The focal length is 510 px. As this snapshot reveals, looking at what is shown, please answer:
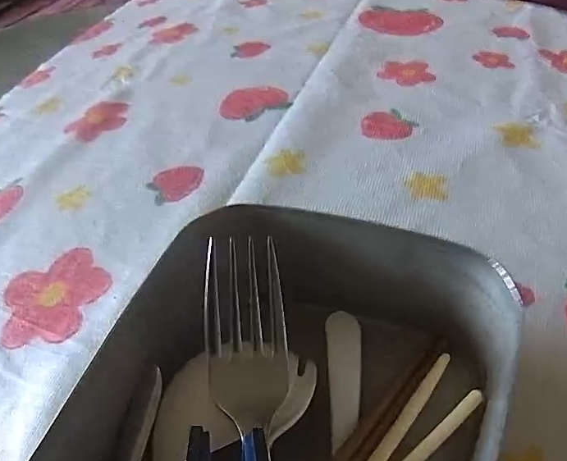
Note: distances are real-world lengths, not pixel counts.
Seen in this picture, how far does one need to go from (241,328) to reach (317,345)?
0.188ft

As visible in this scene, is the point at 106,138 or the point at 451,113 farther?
the point at 106,138

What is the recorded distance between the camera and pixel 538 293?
209 millimetres

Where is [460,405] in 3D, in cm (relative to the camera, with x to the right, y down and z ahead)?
(6.3, 5.8, 16.1)

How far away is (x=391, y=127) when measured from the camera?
0.31 meters

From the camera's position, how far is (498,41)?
0.40m

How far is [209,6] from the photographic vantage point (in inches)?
21.72

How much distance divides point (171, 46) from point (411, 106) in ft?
0.85

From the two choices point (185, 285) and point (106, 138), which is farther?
point (106, 138)

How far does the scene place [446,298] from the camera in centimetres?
17.5

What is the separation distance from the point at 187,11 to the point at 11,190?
33.1cm

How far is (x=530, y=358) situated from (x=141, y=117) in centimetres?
30.9

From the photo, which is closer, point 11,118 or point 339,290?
point 339,290

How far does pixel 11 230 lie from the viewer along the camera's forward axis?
0.30 m

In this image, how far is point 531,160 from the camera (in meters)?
0.28

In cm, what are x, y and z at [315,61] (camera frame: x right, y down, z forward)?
(2.8, -13.9, 39.6)

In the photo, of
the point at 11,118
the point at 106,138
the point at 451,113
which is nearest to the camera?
the point at 451,113

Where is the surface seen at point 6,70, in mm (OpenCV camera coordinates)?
(-340, -220, 553)

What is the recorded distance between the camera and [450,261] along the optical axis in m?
0.17

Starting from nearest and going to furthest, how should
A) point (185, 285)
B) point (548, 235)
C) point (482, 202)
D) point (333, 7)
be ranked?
point (185, 285), point (548, 235), point (482, 202), point (333, 7)

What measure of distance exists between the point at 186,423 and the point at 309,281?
7.6 cm

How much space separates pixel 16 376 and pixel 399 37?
0.39 metres

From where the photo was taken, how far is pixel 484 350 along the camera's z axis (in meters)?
0.17
